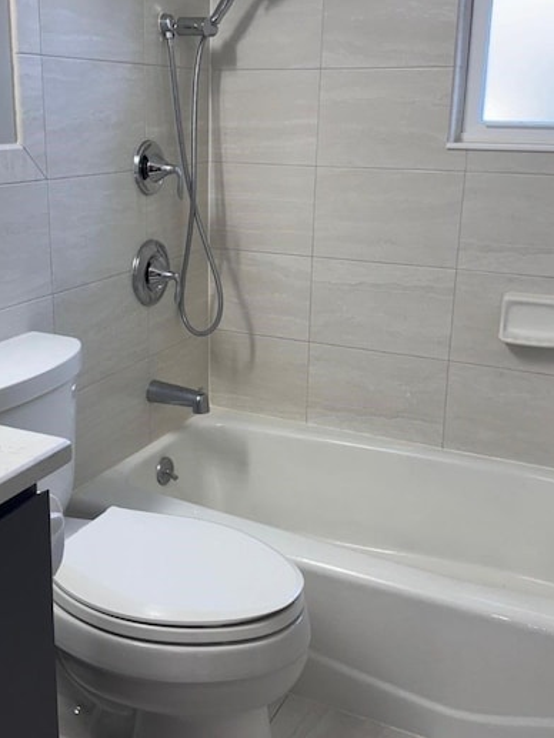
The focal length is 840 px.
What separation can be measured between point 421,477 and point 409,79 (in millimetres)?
1052

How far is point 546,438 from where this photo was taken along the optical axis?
2253 mm

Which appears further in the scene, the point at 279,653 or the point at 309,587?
the point at 309,587

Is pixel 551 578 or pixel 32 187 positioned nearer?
pixel 32 187

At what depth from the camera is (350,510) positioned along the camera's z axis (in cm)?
241

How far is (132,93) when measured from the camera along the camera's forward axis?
6.57 feet

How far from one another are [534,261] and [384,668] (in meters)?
1.04

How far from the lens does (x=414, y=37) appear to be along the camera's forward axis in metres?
2.11

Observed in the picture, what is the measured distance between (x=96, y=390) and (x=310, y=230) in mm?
760

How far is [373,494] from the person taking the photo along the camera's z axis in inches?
94.0

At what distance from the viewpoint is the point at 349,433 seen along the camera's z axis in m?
2.46

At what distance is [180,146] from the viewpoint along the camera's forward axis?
217 centimetres

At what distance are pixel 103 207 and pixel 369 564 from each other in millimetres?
1007

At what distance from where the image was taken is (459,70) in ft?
6.93

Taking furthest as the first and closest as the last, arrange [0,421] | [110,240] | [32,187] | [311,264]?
[311,264], [110,240], [32,187], [0,421]

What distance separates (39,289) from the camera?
1778 millimetres

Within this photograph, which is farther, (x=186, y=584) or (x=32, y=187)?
(x=32, y=187)

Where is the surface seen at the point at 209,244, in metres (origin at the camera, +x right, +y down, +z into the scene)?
(-0.19, -0.36, 2.39)

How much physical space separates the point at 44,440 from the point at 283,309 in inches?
60.2

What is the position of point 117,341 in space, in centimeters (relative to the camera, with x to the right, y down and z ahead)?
(-40, -7, 210)

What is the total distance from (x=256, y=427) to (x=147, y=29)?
3.67 ft

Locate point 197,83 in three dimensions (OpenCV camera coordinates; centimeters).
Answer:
(-21, -74, 215)

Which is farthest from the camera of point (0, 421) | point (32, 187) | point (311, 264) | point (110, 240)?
point (311, 264)
